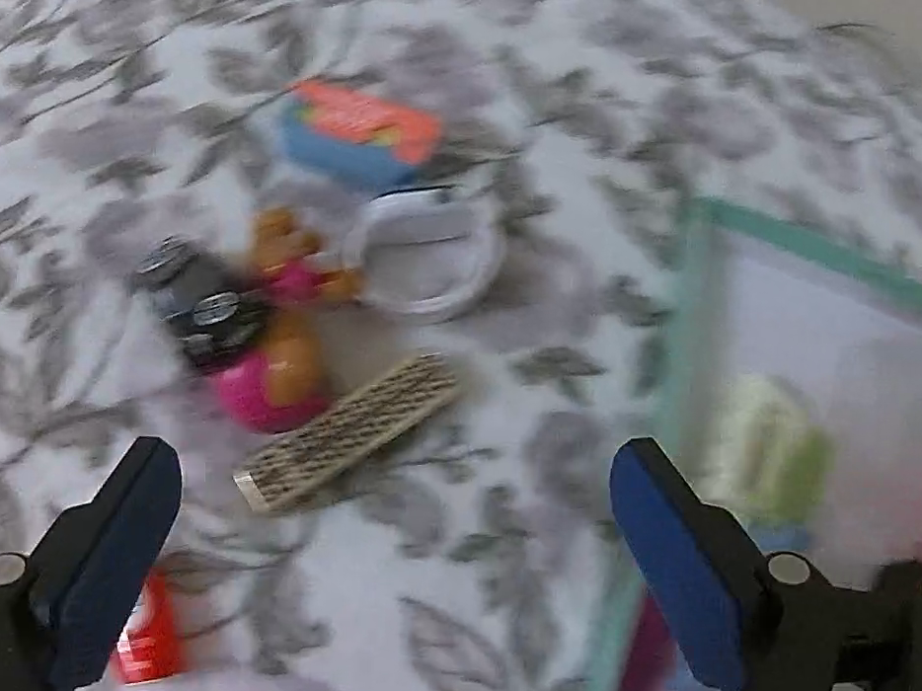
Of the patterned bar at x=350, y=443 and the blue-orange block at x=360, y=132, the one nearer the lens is the patterned bar.
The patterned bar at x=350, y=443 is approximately 2.1cm in width.
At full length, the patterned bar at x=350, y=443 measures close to 8.4cm.
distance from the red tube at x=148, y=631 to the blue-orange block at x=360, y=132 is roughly 21.0cm
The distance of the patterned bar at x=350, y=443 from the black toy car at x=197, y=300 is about 7.0cm.
